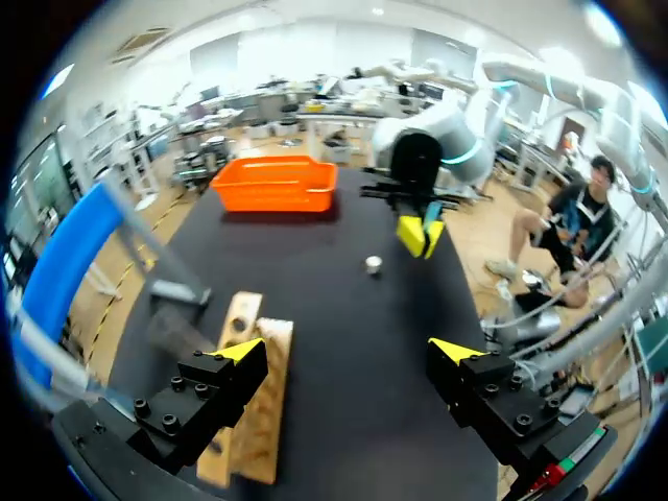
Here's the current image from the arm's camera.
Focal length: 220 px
Q: Say whether the point at (225,218) is located less than 800 mm from the camera that shot this.
A: Yes
Q: Estimate the distance between the camera and the point at (457,323). Use mm.
A: Around 336 mm
Q: Are the camera and the point at (247,232) separated by more than 700 mm?
A: No
Q: distance camera the point at (323,355)
Use mm.
A: Around 297 mm
Q: Which lies at the greater depth: the point at (234,99) or the point at (338,245)?
A: The point at (234,99)
Q: Taking depth into account, what's the distance between the point at (247,232) and the point at (302,127)? Use mm.
A: Around 3538 mm
